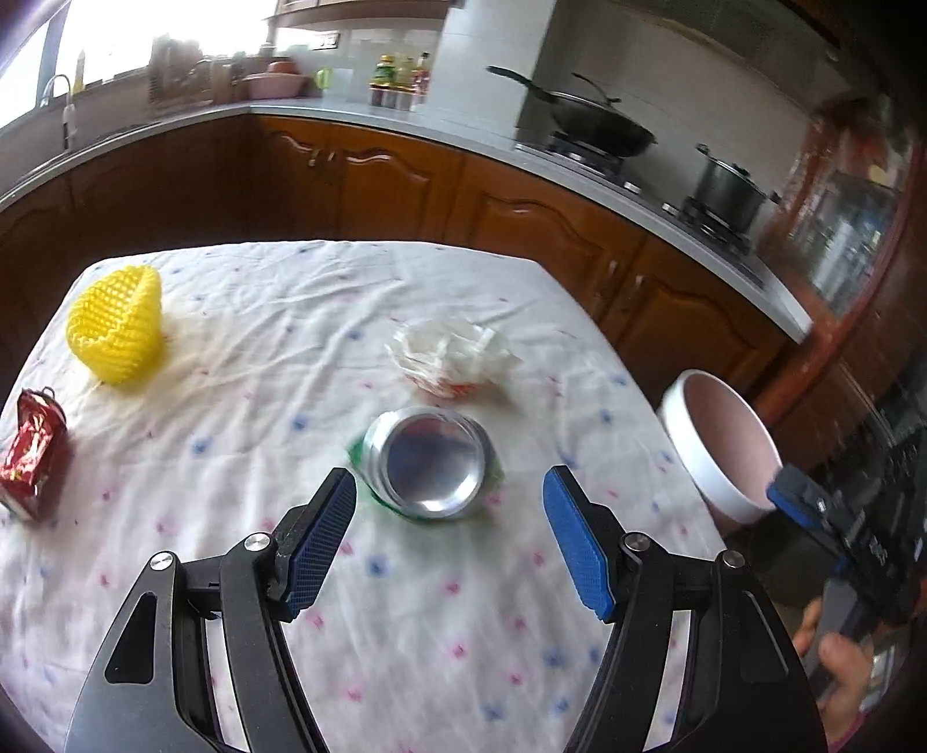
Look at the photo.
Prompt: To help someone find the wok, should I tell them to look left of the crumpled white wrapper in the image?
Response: No

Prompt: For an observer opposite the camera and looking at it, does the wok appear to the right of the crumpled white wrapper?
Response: No

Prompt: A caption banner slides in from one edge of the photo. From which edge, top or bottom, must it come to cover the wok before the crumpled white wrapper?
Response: Top

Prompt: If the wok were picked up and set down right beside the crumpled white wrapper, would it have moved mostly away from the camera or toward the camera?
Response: Toward the camera

